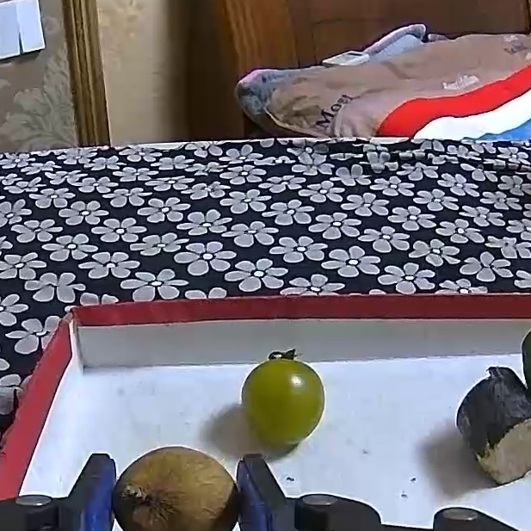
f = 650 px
If sunlight bounced off a mirror at the green tomato at (284, 393) and landed on the brown kiwi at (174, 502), which way in the frame would the reflected light travel, right or left?
Answer:
left
From the camera's view, would pushing the brown kiwi on its right side make it slide toward the green tomato at (284, 393)?
Answer:
no
Which wording, farther from or closer to, turns 'the green tomato at (284, 393) is ___ the lens than the brown kiwi' into an incorrect statement?
Answer:
closer to
Assuming identical actual sizes, which would cover more pixels: the brown kiwi or the green tomato at (284, 393)?
Answer:
the brown kiwi
